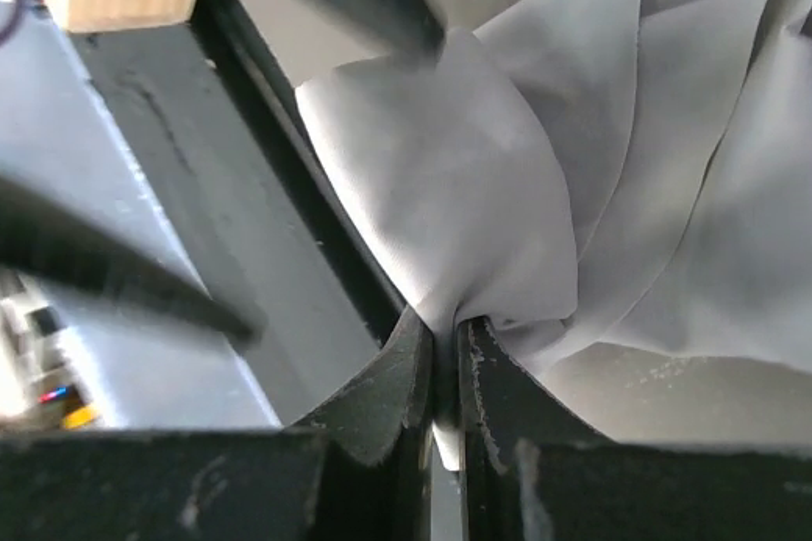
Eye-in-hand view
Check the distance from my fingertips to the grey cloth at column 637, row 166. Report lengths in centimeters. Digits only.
5.6
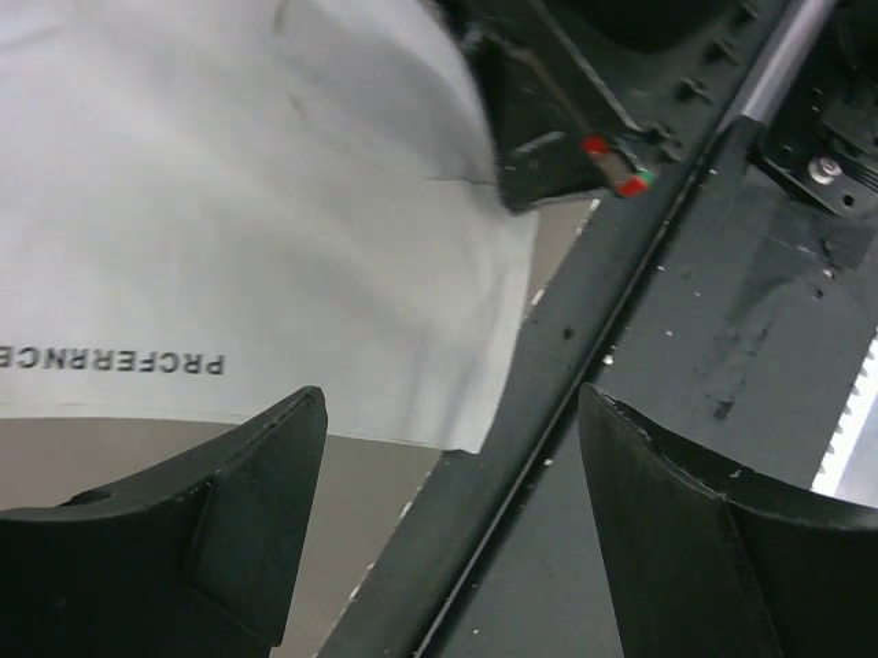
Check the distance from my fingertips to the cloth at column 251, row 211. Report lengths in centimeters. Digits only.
12.5
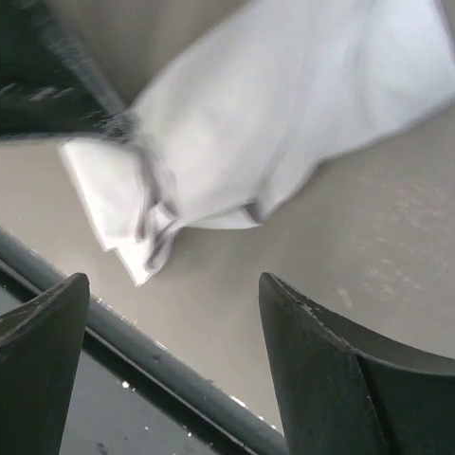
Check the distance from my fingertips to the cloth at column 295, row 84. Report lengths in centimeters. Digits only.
10.6
